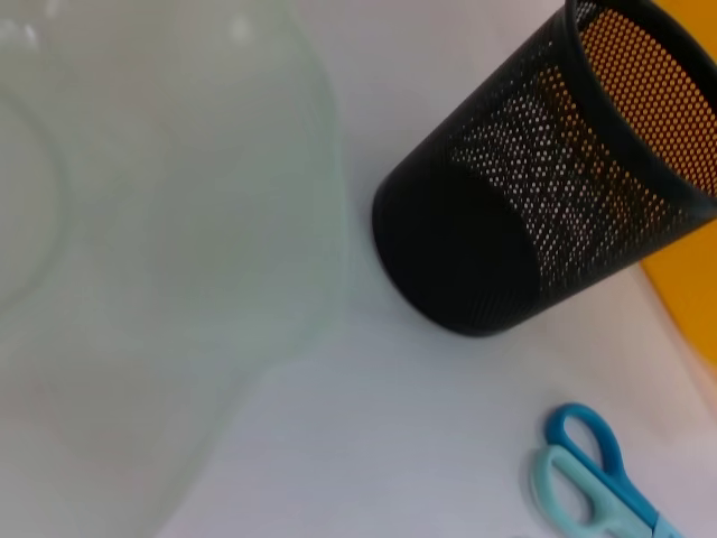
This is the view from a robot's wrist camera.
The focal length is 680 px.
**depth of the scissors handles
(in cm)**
approx. 24.9 centimeters

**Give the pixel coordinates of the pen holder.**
<538, 202>

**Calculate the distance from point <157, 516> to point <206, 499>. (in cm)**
approx. 1.4 centimeters

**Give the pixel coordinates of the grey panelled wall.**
This image doesn't seem to have a grey panelled wall in it.

